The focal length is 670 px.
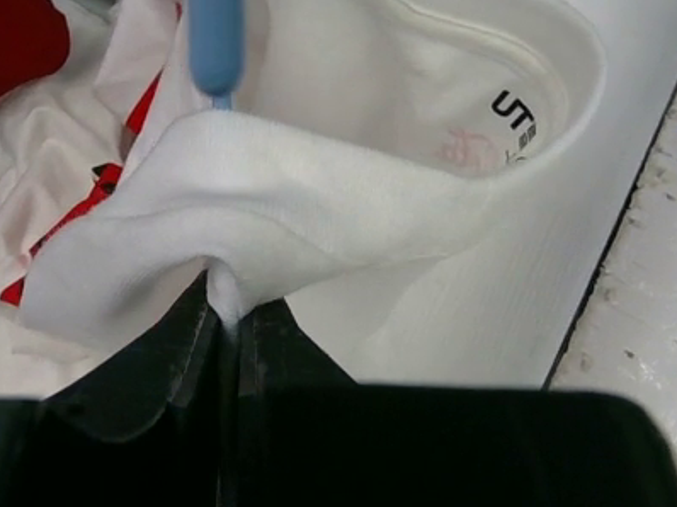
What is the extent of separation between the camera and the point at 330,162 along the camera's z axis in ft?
0.405

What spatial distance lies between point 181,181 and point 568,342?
1.147ft

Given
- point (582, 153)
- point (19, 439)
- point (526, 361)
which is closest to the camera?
point (19, 439)

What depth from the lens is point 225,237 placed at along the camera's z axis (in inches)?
4.36

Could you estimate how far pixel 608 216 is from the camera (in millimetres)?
446

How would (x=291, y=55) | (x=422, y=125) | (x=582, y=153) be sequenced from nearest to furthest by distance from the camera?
(x=291, y=55) → (x=422, y=125) → (x=582, y=153)

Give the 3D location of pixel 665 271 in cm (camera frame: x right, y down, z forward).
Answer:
(20.2, 1.0, 44.0)

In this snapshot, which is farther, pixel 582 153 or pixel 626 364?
pixel 582 153

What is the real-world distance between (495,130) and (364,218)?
7.9cm

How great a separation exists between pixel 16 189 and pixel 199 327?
0.969 feet

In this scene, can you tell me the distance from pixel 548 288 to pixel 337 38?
28.7 centimetres

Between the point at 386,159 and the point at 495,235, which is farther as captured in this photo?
the point at 495,235

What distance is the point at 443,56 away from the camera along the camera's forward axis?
19.1 cm

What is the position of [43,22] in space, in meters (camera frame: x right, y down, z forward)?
(-0.165, -0.129, 0.348)

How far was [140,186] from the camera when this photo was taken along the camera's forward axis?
0.407ft

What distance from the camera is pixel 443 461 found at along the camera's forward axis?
0.034 metres

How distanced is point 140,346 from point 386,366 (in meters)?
0.308

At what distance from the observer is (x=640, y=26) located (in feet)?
1.609

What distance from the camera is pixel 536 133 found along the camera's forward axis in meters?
0.184

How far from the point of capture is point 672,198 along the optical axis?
0.456 meters

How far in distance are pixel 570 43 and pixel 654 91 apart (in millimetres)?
341

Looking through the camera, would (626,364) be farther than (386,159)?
Yes

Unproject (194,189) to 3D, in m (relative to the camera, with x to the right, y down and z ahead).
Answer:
(-0.026, -0.011, 0.117)
